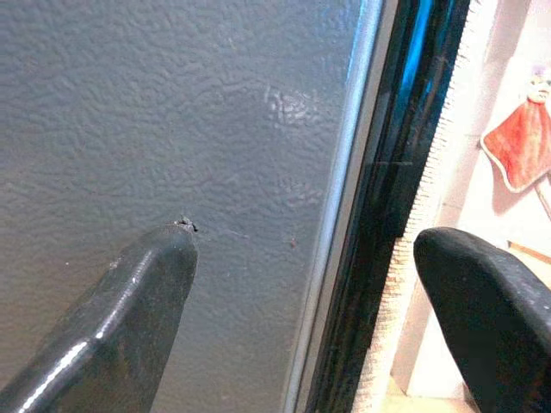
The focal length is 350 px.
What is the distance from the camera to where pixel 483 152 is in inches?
39.74

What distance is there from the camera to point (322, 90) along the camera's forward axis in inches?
4.10

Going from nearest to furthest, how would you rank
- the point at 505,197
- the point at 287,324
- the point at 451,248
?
1. the point at 451,248
2. the point at 287,324
3. the point at 505,197

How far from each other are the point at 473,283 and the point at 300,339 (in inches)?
2.73

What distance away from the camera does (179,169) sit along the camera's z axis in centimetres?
10.6

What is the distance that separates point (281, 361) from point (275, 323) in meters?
0.016

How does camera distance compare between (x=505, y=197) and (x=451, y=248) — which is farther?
(x=505, y=197)

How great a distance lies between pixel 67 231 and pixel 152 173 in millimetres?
32

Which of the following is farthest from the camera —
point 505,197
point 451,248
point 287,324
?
point 505,197

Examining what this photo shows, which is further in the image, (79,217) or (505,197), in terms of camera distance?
(505,197)

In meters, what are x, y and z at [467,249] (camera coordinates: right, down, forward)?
(0.044, 0.009, 0.083)

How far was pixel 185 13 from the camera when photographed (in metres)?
0.102

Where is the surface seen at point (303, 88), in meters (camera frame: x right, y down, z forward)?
(0.007, -0.035, 0.103)

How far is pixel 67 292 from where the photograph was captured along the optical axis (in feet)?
0.363

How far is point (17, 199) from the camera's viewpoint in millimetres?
102

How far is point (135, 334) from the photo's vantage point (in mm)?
64

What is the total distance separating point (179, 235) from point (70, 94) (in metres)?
0.057

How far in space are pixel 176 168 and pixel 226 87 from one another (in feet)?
0.093

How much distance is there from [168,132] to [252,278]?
0.054 meters

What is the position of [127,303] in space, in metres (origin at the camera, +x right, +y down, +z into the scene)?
(-0.027, 0.016, 0.062)

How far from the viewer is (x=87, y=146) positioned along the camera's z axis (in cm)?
10.7

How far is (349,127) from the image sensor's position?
10.5 centimetres

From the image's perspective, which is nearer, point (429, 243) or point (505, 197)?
point (429, 243)
